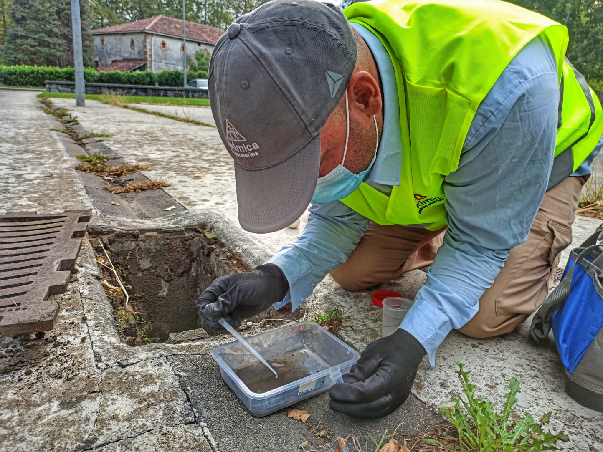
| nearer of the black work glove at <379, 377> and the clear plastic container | the black work glove |
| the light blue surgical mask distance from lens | 810 mm |
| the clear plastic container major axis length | 198 mm |
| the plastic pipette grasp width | 8 mm |
